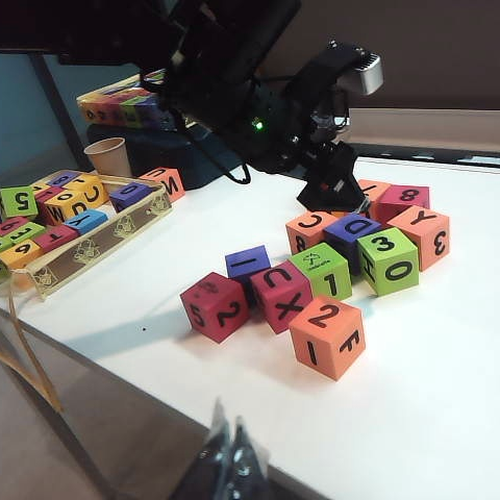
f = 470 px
Are the gripper fingertips closer than 600 mm to the lime green block @ 388,255?
Answer: yes
Left or right of the gripper: the orange block @ 327,330?
Answer: right
Along the line the hand is pointing, how far ahead of the fingertips does the orange block @ 327,330 lie?
Answer: 267 mm
